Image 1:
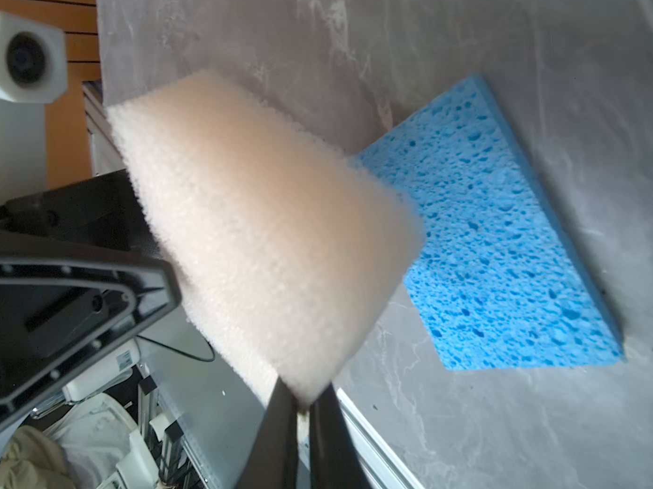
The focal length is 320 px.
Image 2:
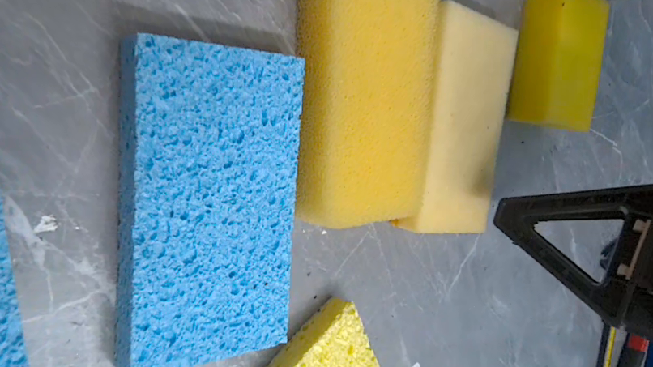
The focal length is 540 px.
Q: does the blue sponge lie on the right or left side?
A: left
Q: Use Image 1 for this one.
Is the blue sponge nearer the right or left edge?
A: right
